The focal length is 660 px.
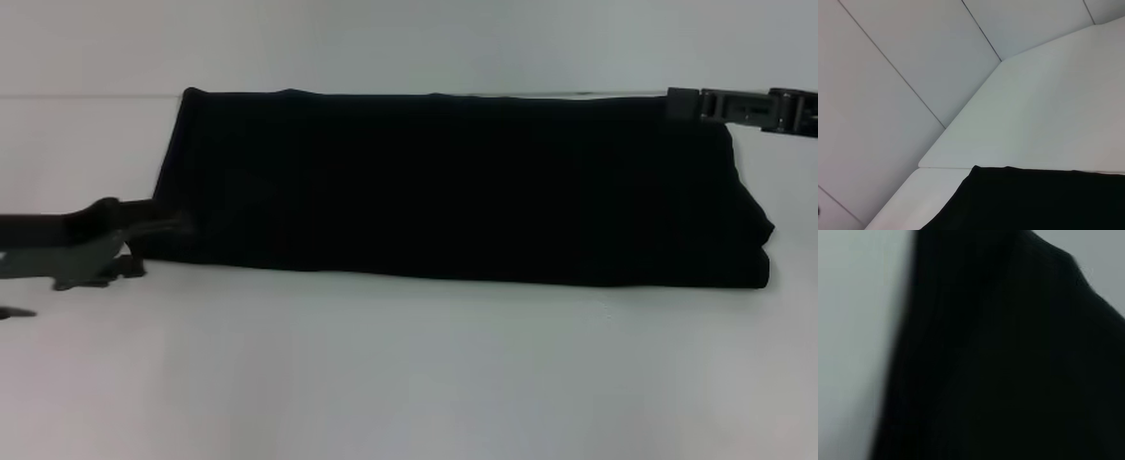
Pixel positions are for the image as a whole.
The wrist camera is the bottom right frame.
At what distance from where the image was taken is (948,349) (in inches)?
10.85

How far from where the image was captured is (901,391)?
252mm

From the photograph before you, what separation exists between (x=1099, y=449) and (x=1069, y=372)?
1.62 inches

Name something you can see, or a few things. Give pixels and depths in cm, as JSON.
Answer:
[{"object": "black shirt", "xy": [1050, 425], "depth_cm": 31.6}]

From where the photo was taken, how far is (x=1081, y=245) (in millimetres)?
417

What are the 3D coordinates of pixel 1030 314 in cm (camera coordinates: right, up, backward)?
(2.9, 1.5, -33.4)

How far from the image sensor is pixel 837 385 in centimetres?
23.1

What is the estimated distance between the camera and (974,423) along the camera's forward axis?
0.271 m

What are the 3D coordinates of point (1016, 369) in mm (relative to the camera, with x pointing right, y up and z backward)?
(20, -12, -308)

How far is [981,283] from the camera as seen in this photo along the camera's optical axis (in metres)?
0.309

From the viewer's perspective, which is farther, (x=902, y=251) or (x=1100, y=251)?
(x=1100, y=251)

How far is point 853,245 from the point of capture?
10.36 inches

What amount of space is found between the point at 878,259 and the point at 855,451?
8.5 cm

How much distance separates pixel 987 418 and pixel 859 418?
6.5cm

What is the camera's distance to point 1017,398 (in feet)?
0.991

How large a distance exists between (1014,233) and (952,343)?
0.316 ft
